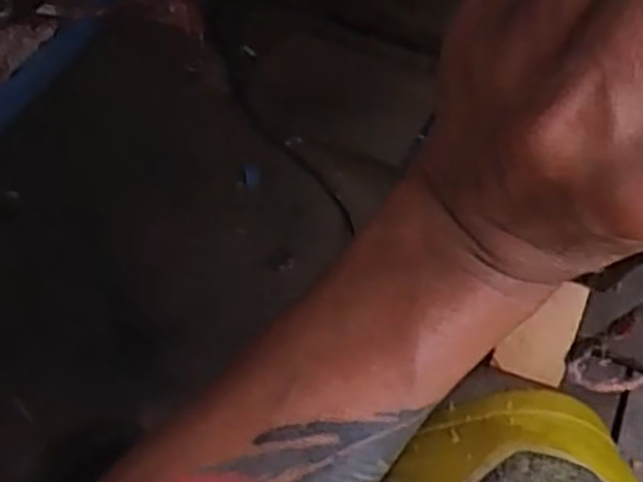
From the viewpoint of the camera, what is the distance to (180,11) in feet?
2.481

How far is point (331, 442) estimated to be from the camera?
0.238 m

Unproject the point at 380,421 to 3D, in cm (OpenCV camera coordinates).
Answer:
(1.7, 5.4, 24.1)

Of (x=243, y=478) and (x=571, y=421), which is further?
(x=571, y=421)

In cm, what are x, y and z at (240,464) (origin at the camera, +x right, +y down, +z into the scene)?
(-2.4, 6.6, 23.5)

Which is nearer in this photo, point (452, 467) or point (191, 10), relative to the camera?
point (452, 467)

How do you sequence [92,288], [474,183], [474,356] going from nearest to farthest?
[474,183], [474,356], [92,288]

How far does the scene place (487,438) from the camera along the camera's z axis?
0.252 meters

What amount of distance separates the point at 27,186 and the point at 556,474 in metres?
0.583

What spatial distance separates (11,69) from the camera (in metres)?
0.689

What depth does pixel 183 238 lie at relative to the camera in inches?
27.72

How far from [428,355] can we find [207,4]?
0.603 meters

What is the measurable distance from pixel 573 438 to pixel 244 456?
10.5 centimetres

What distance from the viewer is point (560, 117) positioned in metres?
0.182

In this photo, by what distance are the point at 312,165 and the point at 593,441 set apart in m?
0.534

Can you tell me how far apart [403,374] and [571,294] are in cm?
45.9

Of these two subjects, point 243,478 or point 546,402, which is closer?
point 243,478

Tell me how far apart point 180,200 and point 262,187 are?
0.085 metres

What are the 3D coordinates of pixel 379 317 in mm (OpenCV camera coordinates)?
(17, 23, 240)

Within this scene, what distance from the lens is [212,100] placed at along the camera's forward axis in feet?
2.430

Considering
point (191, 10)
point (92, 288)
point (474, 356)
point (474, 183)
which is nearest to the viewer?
point (474, 183)

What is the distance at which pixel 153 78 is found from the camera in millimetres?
716

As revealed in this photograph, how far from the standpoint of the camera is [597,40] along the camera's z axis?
0.173m
